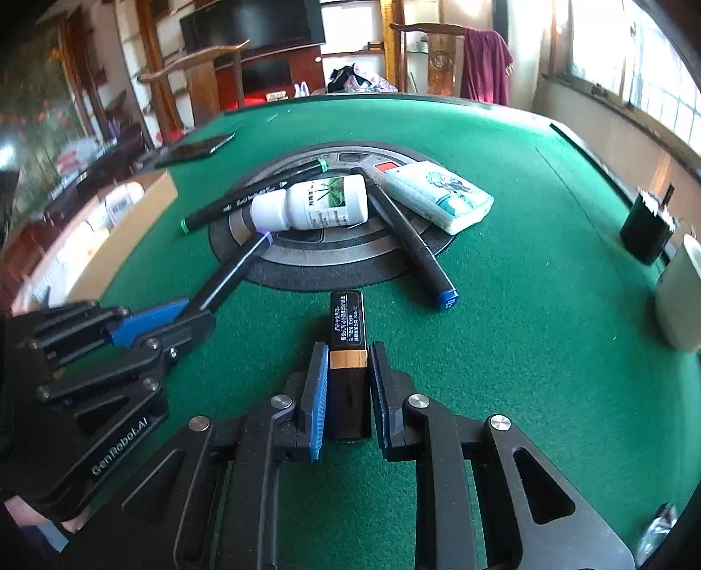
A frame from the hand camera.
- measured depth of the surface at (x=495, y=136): 0.31 m
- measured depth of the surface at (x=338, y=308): 0.13 m
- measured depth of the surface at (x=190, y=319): 0.13 m
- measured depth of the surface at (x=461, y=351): 0.12 m
